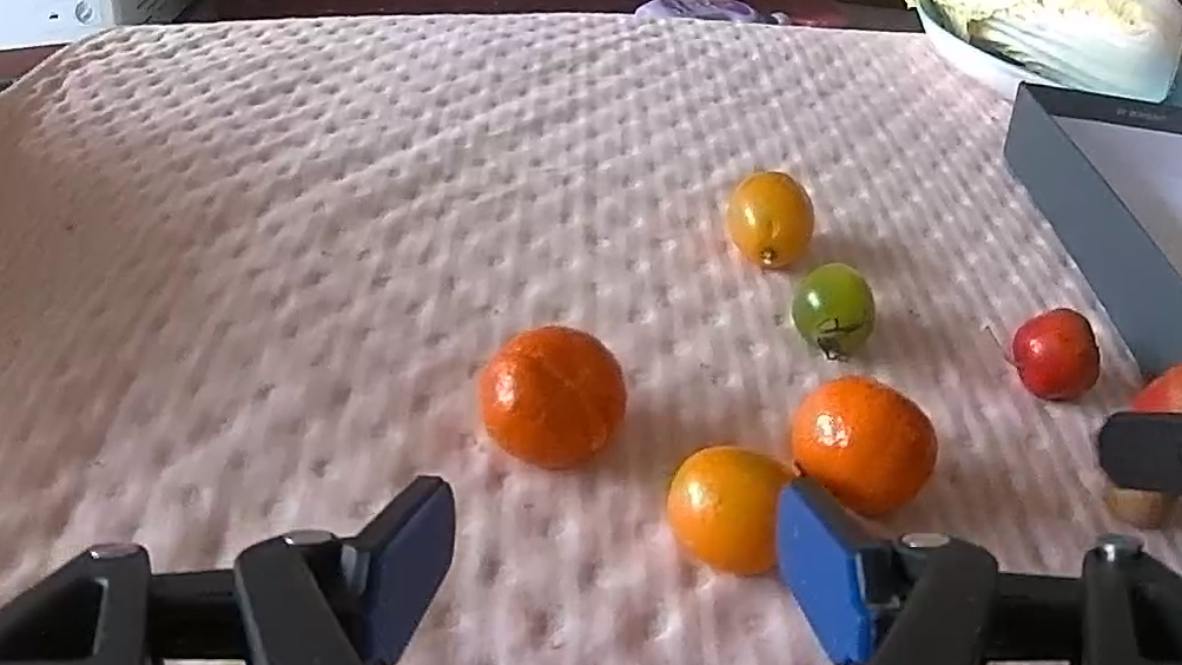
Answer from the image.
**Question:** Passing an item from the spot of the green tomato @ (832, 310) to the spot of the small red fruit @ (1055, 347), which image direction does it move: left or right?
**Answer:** right

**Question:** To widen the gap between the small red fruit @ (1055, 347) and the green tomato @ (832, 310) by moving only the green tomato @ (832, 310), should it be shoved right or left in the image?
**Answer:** left

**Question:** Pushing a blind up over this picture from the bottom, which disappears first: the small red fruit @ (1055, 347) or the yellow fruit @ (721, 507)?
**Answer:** the yellow fruit

